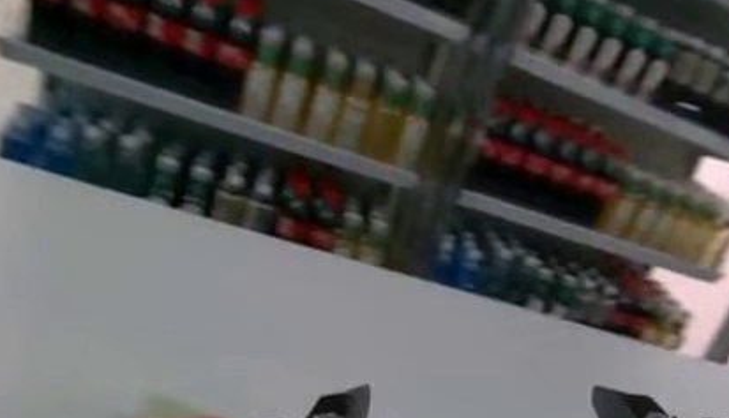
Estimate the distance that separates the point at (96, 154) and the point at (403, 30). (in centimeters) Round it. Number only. 84
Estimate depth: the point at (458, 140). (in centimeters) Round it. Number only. 131
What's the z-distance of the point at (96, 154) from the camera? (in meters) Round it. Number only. 1.35
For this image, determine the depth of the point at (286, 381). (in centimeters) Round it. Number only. 40
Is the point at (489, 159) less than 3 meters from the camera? yep
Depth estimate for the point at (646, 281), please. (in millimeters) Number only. 1696
